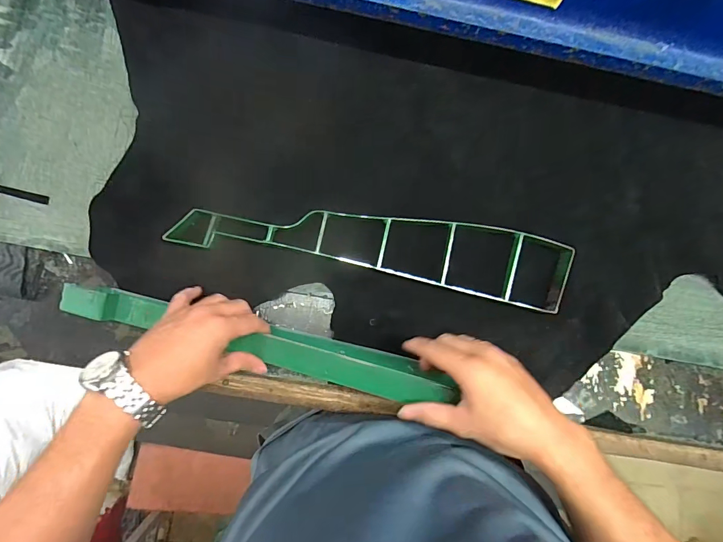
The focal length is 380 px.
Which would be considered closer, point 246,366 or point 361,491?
point 361,491

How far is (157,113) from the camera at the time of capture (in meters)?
0.493

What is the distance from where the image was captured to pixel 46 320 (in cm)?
48.2

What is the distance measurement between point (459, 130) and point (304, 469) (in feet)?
1.513

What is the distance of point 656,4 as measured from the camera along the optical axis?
1.356ft

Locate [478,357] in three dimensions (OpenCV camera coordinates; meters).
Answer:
(0.109, 0.081, 0.357)

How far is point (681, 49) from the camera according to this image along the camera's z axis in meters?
0.444

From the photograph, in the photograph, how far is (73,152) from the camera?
484mm

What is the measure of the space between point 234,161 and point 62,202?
21.9 centimetres

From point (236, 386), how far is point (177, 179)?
0.270m

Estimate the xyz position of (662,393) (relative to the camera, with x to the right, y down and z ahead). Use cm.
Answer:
(43.3, 17.6, 54.9)

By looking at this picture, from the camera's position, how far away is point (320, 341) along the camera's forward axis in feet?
1.657

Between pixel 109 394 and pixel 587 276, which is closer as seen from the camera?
pixel 109 394

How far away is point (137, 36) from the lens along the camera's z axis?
501mm

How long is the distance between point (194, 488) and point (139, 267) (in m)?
1.137

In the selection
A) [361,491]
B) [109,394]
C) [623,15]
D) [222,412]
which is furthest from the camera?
[222,412]

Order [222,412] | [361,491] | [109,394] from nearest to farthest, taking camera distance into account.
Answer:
1. [361,491]
2. [109,394]
3. [222,412]

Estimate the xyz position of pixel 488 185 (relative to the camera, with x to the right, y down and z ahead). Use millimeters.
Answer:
(185, -124, 558)

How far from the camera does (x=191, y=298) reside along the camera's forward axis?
442mm

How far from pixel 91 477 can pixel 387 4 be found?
52.9cm

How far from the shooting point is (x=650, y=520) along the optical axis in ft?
1.016

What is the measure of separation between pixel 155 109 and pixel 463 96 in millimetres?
406

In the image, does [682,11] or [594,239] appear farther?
[594,239]
